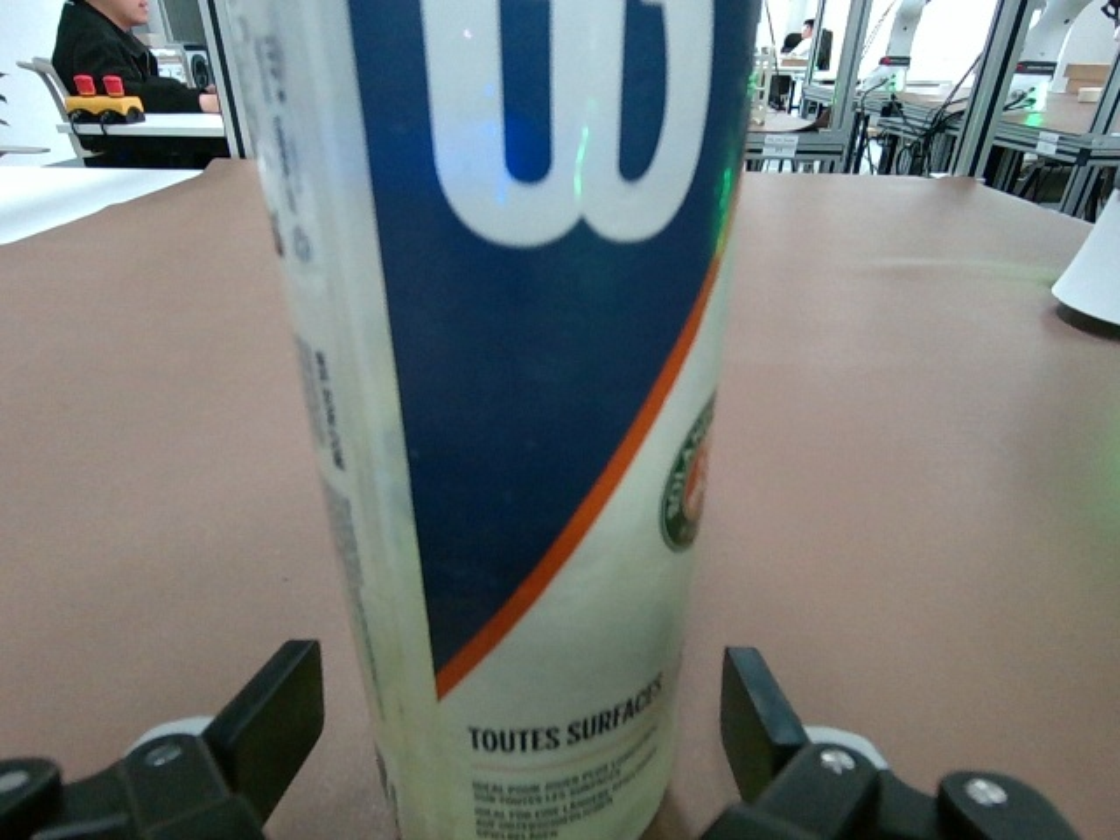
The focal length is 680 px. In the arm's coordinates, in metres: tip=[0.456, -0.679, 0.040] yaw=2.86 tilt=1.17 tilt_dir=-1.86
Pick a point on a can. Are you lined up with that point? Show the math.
Can: pixel (499, 182)
Spot straight below the gripper: (527, 798)
Offset right in the image ≈ 0.002 m
Offset up in the image ≈ -0.036 m, ignoring height (the point only appears above the landing spot because of the viewpoint)
Image right, in the arm's axes = (cos(yaw), sin(yaw)) = (cos(2.86), sin(2.86)) = (-0.961, 0.278)
Image up, in the arm's axes = (-sin(yaw), cos(yaw)) = (-0.278, -0.961)
Move = offset right × image right + offset up × image up = 0.002 × (-0.961, 0.278) + (-0.036) × (-0.278, -0.961) = (0.008, 0.035) m
Goal = tip + move = (0.456, -0.679) + (0.008, 0.035) = (0.464, -0.644) m
Distance to move = √(0.008² + 0.035²) = 0.036 m
Lined up (within 0.02 m)? 0.036 ≥ 0.02, so no
